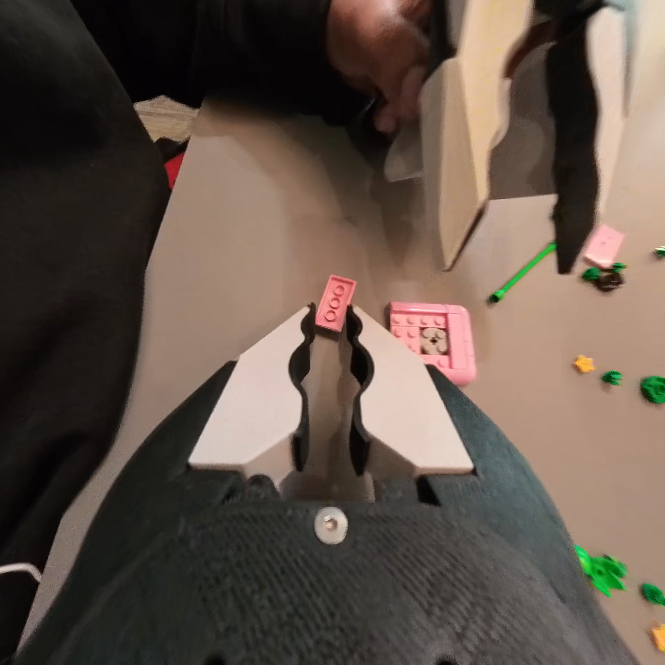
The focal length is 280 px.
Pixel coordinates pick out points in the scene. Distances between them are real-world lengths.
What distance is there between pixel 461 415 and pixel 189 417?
73mm

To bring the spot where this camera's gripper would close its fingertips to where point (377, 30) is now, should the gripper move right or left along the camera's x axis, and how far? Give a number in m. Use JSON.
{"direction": "right", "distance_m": 0.021}

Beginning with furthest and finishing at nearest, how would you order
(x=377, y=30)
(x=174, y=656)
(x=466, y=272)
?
(x=466, y=272)
(x=377, y=30)
(x=174, y=656)

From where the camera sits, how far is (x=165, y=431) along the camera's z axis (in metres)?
0.071

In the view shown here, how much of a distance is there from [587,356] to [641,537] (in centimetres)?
9.3

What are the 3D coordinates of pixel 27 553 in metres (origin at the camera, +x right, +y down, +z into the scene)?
(-0.136, 0.099, 0.124)

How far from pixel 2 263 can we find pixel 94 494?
0.109 m

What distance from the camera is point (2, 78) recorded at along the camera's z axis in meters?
0.113

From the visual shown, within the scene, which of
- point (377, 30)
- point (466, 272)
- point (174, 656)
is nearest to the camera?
point (174, 656)

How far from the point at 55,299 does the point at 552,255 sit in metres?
0.284

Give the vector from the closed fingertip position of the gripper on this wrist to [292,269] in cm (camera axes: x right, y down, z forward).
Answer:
(-2.5, -2.4, 1.9)

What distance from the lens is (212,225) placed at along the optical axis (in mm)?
177

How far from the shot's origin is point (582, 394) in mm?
161

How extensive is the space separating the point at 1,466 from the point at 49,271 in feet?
0.281

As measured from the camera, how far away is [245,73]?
0.622 feet

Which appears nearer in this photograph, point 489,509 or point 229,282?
point 489,509

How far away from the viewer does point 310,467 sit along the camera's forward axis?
0.463 ft

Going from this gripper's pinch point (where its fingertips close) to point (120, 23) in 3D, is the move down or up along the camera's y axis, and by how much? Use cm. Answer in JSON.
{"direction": "up", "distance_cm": 18.3}

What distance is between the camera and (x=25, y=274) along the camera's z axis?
0.121 metres

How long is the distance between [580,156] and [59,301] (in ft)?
0.782

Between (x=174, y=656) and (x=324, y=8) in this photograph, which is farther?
(x=324, y=8)

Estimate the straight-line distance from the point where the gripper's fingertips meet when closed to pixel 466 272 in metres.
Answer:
0.093

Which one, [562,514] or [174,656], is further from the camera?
[562,514]

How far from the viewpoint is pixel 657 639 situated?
0.415 feet

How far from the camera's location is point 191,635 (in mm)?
38

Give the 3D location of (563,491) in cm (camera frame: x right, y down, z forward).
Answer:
(12.0, 8.3, 14.5)

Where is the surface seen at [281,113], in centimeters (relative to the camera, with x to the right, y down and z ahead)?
(-3.8, -16.3, 20.7)
